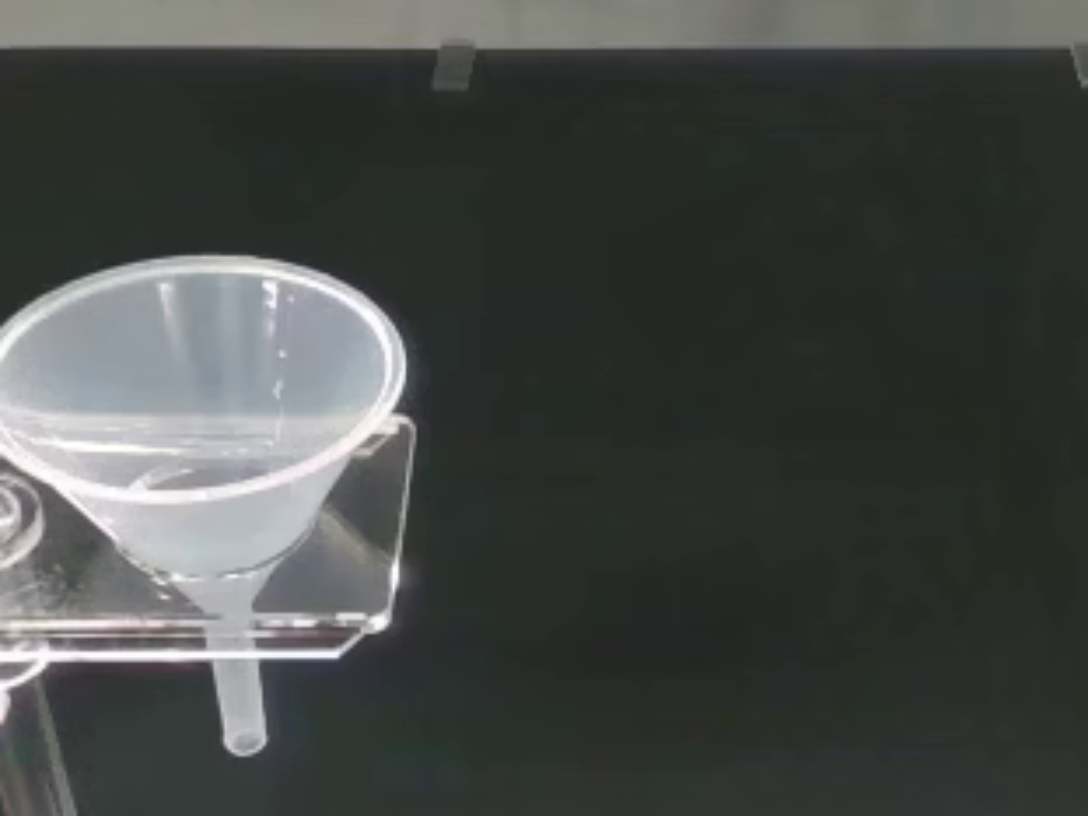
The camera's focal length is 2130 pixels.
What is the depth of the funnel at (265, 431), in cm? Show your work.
Real span ≈ 7.5 cm
Endpoints: (117, 548), (395, 330)
Apparent span = √((395 − 117)² + (548 − 330)²) = 353 px
Depth = focal length × real span / apparent span = 2130 × 7.5 / 353 = 45.3 cm
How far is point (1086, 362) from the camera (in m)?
0.85
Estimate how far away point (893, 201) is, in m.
0.94
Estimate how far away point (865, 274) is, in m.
0.90
